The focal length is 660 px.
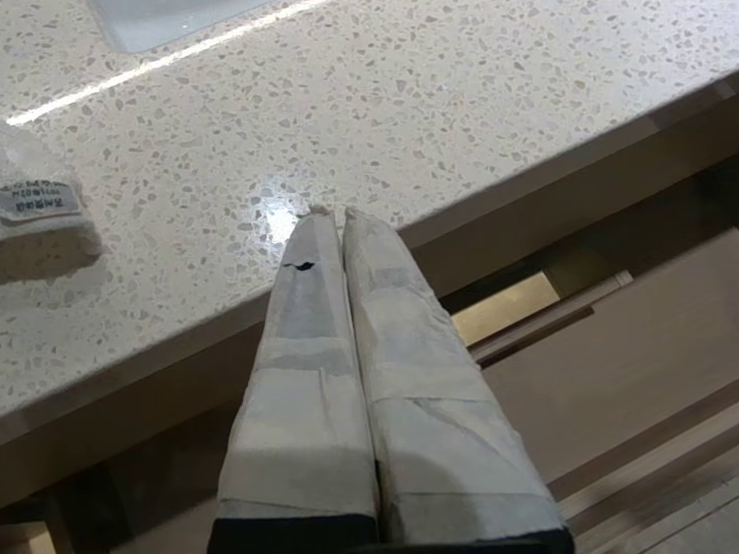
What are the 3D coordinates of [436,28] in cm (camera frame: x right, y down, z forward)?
(3.0, -11.4, 30.5)

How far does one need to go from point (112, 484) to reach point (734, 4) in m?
0.738

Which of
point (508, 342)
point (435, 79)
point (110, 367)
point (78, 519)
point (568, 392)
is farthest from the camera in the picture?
point (568, 392)

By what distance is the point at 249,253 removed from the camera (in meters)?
0.256

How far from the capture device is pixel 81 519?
67.2 cm

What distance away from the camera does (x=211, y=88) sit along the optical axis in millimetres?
280

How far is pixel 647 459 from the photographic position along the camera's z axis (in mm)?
737

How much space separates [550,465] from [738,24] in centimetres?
62.1

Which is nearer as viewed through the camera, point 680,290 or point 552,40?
point 552,40

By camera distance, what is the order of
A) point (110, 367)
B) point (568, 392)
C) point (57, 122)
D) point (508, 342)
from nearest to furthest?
1. point (110, 367)
2. point (57, 122)
3. point (508, 342)
4. point (568, 392)

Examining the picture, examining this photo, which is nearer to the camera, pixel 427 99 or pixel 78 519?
pixel 427 99

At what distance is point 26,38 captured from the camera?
0.278m

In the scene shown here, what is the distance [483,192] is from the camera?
0.929 ft

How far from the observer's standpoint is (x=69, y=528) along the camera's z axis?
0.625m

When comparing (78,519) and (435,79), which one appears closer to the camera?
(435,79)

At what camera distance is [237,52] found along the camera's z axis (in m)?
0.288

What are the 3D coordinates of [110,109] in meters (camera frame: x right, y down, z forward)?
(-0.113, -0.073, 0.270)

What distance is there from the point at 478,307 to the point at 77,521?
0.523 m

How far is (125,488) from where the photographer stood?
747 millimetres

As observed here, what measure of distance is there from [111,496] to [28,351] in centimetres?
58.9

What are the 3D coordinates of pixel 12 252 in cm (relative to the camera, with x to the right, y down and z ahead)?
(-14.2, -1.0, 24.2)

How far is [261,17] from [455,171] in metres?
0.115
